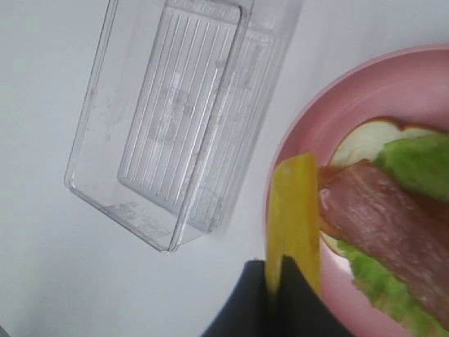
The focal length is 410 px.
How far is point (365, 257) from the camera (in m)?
0.252
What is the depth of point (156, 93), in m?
0.376
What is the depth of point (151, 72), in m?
0.379
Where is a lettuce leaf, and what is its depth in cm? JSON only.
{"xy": [387, 293], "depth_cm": 24.7}
